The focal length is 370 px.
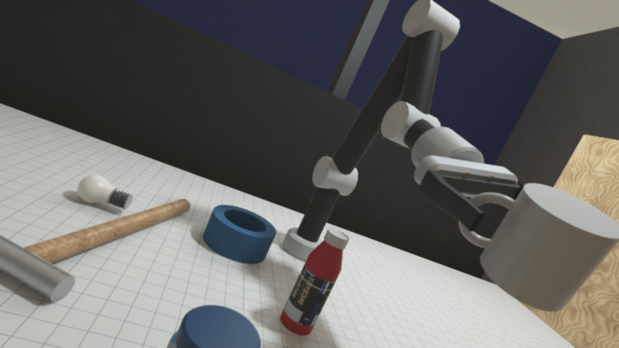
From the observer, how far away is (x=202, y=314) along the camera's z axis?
25.6 centimetres

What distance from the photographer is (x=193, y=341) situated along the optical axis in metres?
0.229

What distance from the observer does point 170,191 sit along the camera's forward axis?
2.412 feet

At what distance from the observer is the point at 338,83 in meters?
1.740

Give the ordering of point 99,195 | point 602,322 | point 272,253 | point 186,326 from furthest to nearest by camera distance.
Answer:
point 602,322 > point 272,253 > point 99,195 > point 186,326

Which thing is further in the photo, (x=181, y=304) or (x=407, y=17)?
(x=407, y=17)

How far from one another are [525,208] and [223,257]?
0.419 meters

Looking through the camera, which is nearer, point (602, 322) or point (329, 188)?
point (329, 188)

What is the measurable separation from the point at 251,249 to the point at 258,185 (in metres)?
0.475

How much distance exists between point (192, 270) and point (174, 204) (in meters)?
0.158

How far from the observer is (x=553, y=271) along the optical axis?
305 mm

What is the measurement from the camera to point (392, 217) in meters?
1.140

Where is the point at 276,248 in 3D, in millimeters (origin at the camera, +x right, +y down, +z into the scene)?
(-61, 140, 690)

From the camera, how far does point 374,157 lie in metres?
1.081

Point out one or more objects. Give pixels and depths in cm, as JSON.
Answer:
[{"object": "mug", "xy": [544, 245], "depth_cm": 30.3}, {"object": "bulb", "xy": [102, 192], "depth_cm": 54.4}, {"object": "hammer", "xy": [61, 248], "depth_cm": 39.4}]

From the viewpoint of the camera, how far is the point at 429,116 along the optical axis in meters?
0.545

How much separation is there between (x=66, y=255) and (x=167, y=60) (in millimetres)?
645

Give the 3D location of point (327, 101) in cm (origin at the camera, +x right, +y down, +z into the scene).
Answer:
(5.0, -19.8, 101.6)
